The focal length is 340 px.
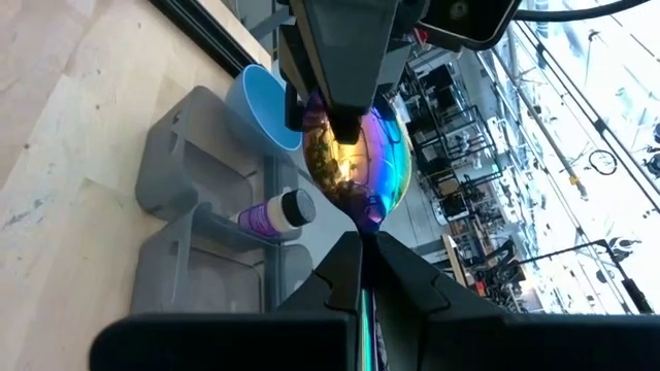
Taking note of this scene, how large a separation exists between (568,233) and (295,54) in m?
5.285

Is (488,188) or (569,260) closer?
(569,260)

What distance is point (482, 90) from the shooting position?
210.69 inches

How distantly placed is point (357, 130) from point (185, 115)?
0.291m

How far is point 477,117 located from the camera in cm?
530.7

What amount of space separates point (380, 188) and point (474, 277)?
2922 mm

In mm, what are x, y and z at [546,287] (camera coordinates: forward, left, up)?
(4286, -2787, -1301)

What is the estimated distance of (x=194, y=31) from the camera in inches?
20.32

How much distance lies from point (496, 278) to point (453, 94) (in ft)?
11.253

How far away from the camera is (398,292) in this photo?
0.071m

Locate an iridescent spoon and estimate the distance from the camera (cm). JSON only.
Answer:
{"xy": [355, 156], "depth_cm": 10.2}

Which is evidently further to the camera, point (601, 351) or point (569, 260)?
point (569, 260)

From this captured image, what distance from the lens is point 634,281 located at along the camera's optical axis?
3756 millimetres

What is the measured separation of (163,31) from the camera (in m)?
0.470

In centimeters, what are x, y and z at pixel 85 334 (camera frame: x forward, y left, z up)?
(25.7, 19.4, -11.6)

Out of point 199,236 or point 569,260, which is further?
point 569,260

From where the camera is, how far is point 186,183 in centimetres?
31.0

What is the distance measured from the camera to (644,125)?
11.524 ft
